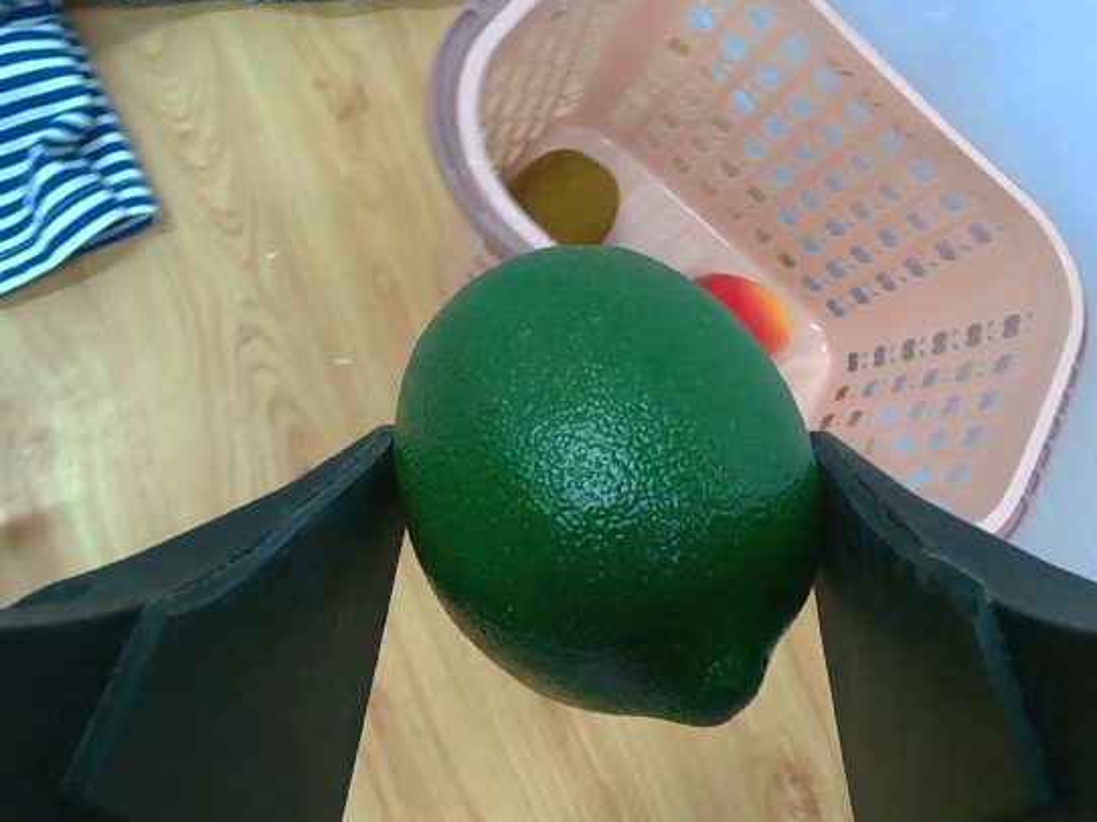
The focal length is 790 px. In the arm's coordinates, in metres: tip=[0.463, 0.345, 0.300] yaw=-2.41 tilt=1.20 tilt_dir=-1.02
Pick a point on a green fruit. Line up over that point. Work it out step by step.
Green fruit: pixel (610, 474)
Spot straight below the gripper: (607, 450)
Gap right in the picture: about -0.016 m
Gap up in the picture: about -0.011 m
Picture right, in the arm's axes = (cos(yaw), sin(yaw)) = (cos(-2.41), sin(-2.41)) = (-0.744, -0.668)
Picture up, in the arm's axes = (-sin(yaw), cos(yaw)) = (0.668, -0.744)
Move = gap right * picture right + gap up * picture up = -0.016 * (-0.744, -0.668) + (-0.011) * (0.668, -0.744) = (0.005, 0.019) m
Goal = tip + move = (0.463, 0.345) + (0.005, 0.019) = (0.468, 0.364) m
Length of the move = sqrt(0.005^2 + 0.019^2) = 0.01965 m
Already lined up (within 0.02 m)? 0.01965 < 0.02, so yes
